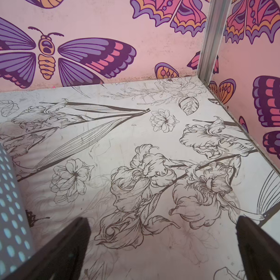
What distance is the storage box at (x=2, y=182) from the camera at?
approximately 0.151 meters
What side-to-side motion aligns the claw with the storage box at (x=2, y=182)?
0.154 meters to the left
